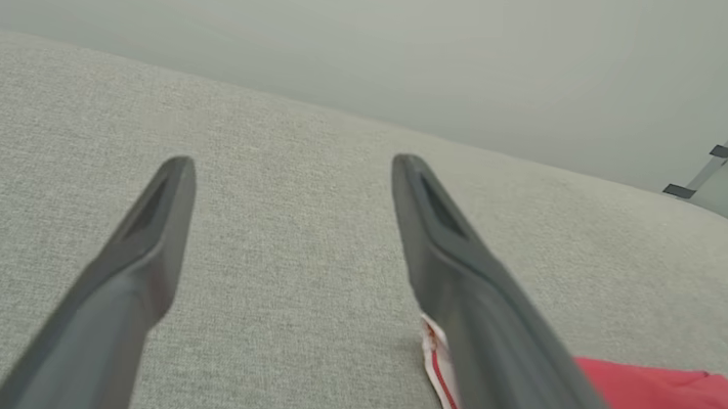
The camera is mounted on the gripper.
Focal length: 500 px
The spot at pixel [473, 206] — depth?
43.5 centimeters.
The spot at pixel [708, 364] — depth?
40.0 centimeters.
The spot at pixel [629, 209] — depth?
59.3 centimeters.
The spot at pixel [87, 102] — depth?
33.2 centimeters.
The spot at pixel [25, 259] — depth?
22.2 centimeters.
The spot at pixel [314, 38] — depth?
67.7 centimeters.
